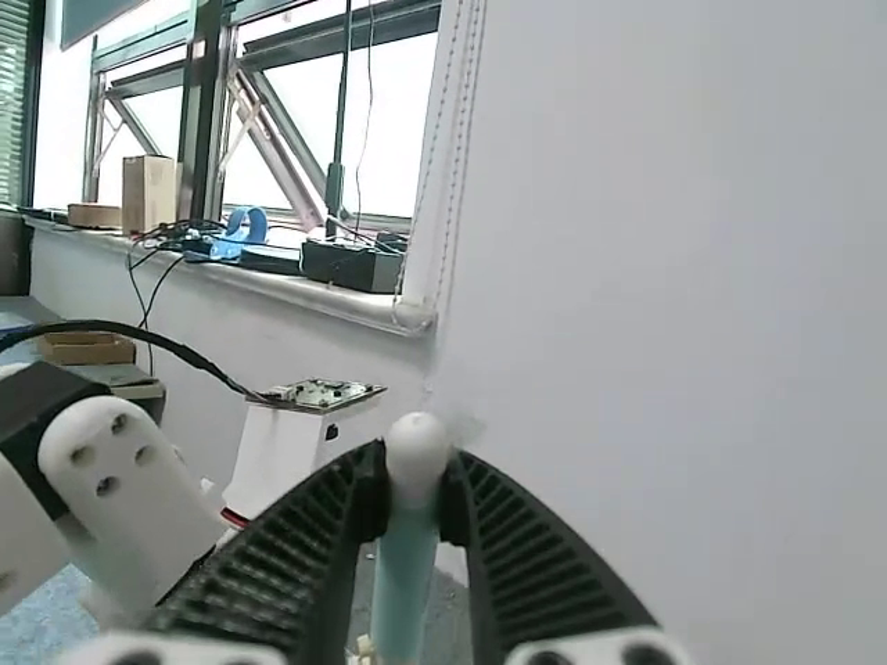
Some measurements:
Measure the straight-line distance from the sill seen at x=266, y=290 to the cardboard box seen at x=150, y=194.
A: 33cm B: 51cm C: 79cm
-> B
Check whether the width of the cardboard box is under 5cm.
A: Yes B: No
-> B
What's the z-distance of the sill from the camera?
A: 83cm B: 322cm C: 164cm
-> A
